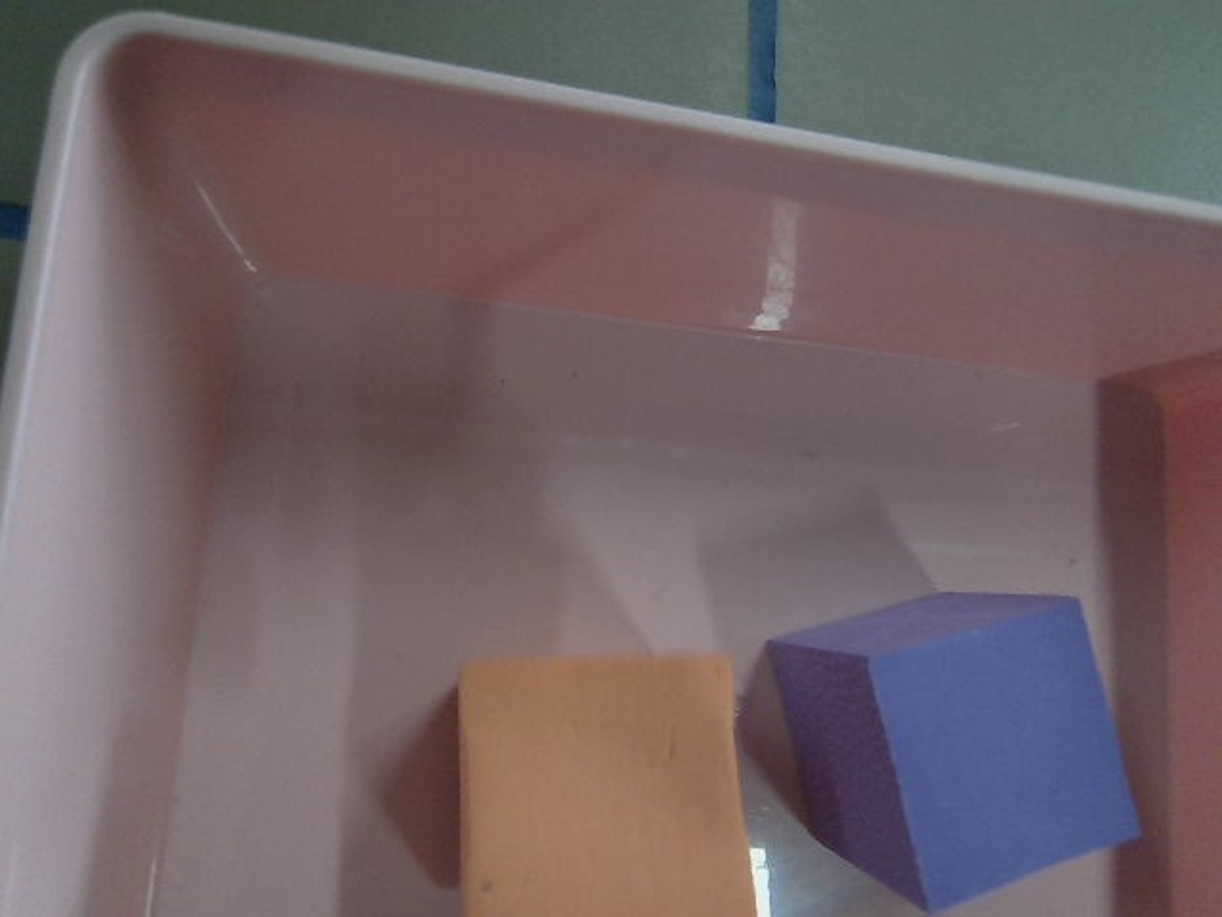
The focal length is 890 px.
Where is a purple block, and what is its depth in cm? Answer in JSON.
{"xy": [961, 763], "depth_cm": 20.8}
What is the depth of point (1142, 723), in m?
0.290
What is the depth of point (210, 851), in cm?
22.9
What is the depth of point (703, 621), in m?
0.264
